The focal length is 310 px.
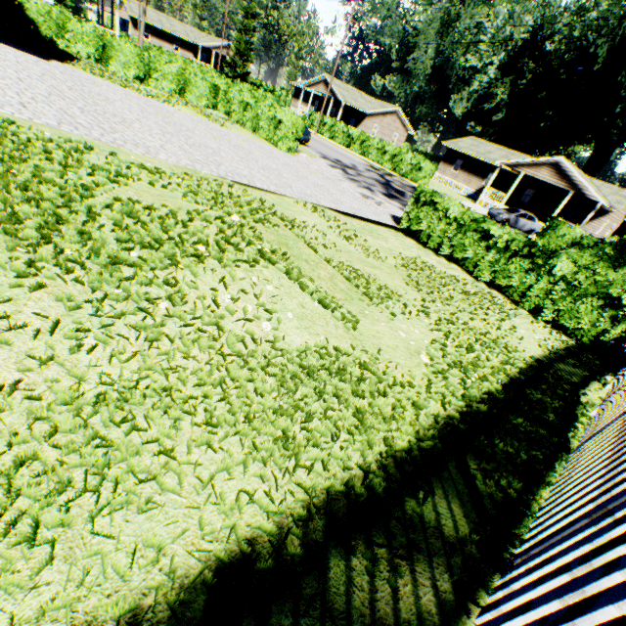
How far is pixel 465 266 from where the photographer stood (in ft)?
38.8

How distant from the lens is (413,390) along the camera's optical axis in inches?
138

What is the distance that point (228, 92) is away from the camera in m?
22.9

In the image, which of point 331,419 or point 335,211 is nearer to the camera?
point 331,419

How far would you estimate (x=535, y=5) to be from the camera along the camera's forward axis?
62.5 metres

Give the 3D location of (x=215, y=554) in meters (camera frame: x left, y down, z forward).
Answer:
(0.48, 1.20, 1.55)

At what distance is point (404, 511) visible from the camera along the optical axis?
220 cm

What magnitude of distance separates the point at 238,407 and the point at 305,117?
64.8 ft

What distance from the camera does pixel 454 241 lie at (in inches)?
437

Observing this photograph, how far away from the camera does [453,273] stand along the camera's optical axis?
10461mm

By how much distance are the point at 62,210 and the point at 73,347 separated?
1551 mm

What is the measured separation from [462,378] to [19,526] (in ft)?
14.3

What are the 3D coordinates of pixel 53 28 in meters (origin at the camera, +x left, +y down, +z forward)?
(14.10, -15.43, 17.00)

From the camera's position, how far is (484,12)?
226ft

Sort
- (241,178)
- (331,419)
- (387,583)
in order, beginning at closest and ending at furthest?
1. (387,583)
2. (331,419)
3. (241,178)

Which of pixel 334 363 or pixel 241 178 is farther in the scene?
pixel 241 178

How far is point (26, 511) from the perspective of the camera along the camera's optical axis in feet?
4.55

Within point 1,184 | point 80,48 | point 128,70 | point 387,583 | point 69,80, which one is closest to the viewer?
point 387,583

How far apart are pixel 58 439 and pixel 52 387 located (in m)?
0.33

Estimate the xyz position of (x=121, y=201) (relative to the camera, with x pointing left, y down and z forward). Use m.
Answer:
(2.11, -1.24, 3.46)

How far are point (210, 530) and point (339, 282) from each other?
3862mm

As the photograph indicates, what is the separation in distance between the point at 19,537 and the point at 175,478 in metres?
0.65

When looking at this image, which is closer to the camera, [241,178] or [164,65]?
[241,178]
